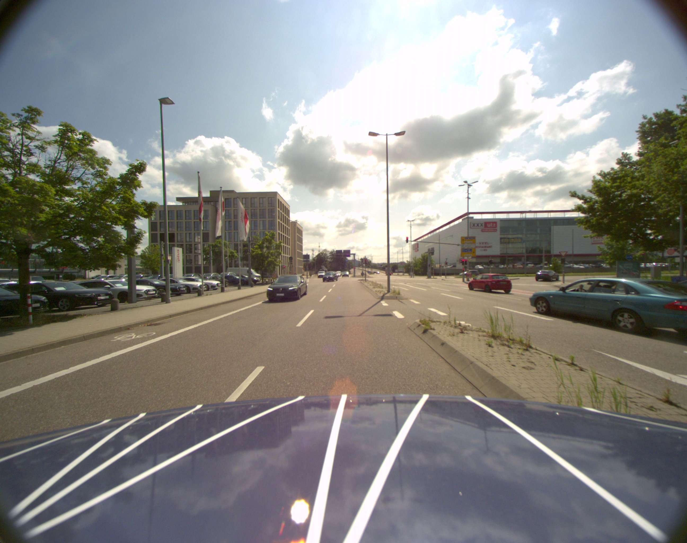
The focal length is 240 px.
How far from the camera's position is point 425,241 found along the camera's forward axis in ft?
111

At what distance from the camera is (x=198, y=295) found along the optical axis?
1774 cm

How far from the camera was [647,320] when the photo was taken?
5.81 meters

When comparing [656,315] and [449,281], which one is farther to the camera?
[449,281]

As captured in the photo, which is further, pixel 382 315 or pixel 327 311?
pixel 327 311

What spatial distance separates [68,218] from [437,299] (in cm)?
1665

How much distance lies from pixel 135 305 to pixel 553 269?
82241mm

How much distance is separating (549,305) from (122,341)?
533 inches

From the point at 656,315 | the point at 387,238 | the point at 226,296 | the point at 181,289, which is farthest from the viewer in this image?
the point at 181,289

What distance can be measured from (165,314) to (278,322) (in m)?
5.18

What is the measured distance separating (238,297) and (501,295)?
18037 millimetres

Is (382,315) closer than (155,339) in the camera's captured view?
No

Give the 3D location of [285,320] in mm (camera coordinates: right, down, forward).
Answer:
(-2132, 1648, 8591)

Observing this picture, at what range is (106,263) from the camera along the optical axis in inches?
359

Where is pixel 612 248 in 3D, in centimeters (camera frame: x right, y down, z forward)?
(6996, -664, 6309)

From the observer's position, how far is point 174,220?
246 ft

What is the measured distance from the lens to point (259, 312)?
34.5 feet

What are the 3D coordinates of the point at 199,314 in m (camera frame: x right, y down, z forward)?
(-6.42, 1.78, 10.64)

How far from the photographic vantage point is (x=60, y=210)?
328 inches

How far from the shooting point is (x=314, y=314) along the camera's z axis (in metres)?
9.86

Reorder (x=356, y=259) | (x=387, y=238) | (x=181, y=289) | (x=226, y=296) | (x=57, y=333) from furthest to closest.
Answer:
(x=356, y=259) → (x=181, y=289) → (x=226, y=296) → (x=387, y=238) → (x=57, y=333)

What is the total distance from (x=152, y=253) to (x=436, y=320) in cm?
4993

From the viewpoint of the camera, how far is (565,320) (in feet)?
27.6
